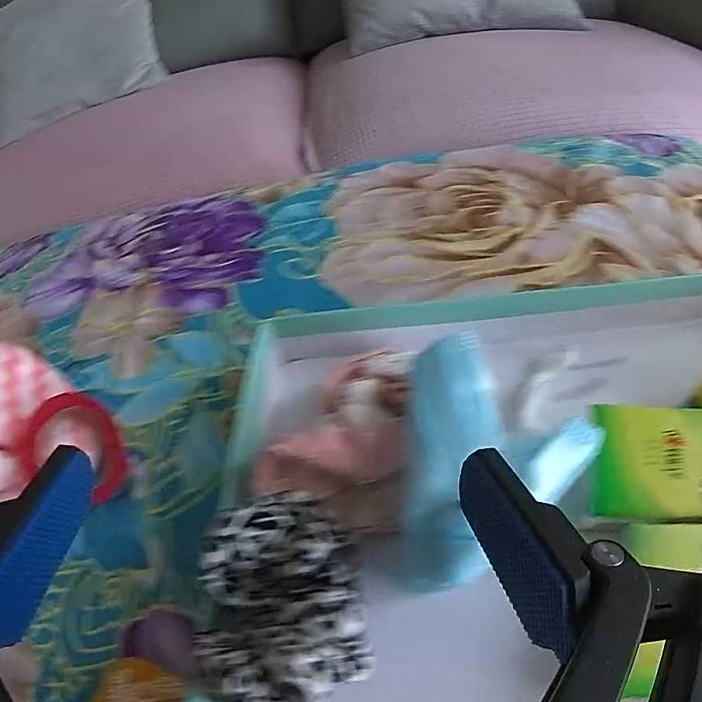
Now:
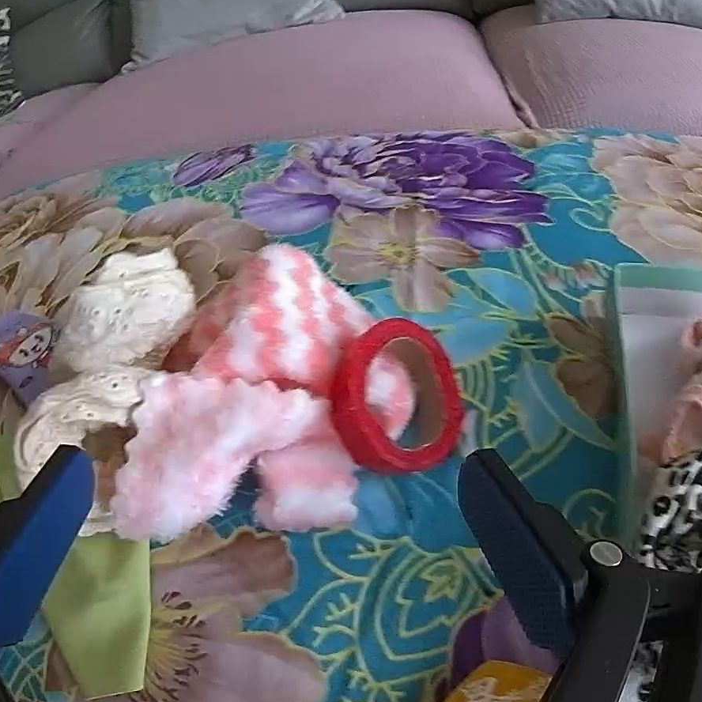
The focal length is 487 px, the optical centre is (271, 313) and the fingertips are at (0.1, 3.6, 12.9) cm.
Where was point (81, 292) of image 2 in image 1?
out of view
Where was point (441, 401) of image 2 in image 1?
[109, 455]
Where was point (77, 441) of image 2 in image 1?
out of view
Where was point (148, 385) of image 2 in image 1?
out of view
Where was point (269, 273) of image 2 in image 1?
out of view
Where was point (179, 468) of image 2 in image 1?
out of view
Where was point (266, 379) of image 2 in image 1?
out of view
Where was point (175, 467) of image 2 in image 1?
out of view
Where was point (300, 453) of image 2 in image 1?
[5, 497]
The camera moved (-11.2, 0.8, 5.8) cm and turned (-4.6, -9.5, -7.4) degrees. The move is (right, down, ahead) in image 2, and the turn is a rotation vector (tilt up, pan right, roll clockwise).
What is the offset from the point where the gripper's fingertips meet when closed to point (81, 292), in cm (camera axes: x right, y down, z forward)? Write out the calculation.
Match in image 1: out of view, so can't triangulate
Depth ≈ 17.0 cm
Right of the camera ≈ -7.0 cm
Down from the camera ≈ -0.8 cm
Offset = (right, down, depth) - fingertips = (-7.0, -0.8, 17.0) - (0.1, 3.6, 12.9) = (-7.1, -4.4, 4.1) cm
If I closed now, would that point be between the fingertips? no
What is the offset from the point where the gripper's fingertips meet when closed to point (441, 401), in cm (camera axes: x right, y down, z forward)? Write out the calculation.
Match in image 1: (109, 455)
Lens distortion: too large to triangulate
Depth ≈ 17.5 cm
Right of the camera ≈ 6.4 cm
Down from the camera ≈ 3.4 cm
Offset = (right, down, depth) - fingertips = (6.4, 3.4, 17.5) - (0.1, 3.6, 12.9) = (6.3, -0.2, 4.6) cm
If I closed now, would that point be between the fingertips? no
